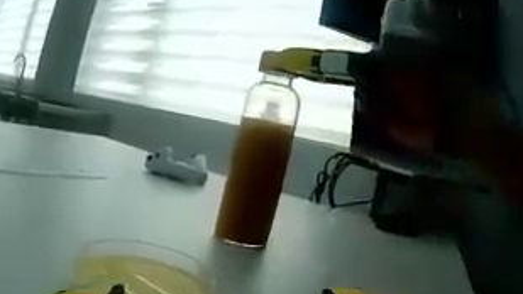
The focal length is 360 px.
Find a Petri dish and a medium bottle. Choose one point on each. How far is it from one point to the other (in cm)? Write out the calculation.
Petri dish: at (165, 283), depth ~ 25.6 cm
Medium bottle: at (271, 110), depth ~ 40.9 cm
Difference in the image plane ~ 17.7 cm
Depth difference = 40.9 - 25.6 = 15.3 cm
Total distance = sqrt(difference in the image plane**2 + depth difference**2) = sqrt(17.7**2 + 15.3**2) = 23.4 cm
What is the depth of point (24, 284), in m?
0.208
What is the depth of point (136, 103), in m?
1.993
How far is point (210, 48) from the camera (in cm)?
173.9
